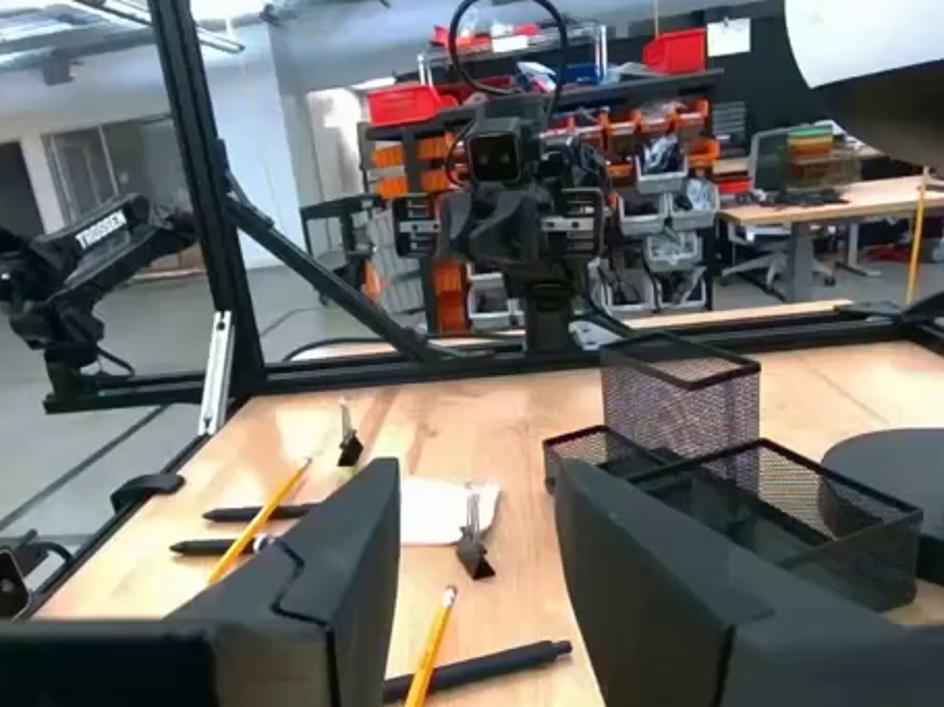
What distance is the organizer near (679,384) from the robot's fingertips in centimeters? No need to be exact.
33 cm

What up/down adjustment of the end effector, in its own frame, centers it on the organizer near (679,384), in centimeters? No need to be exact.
9 cm down

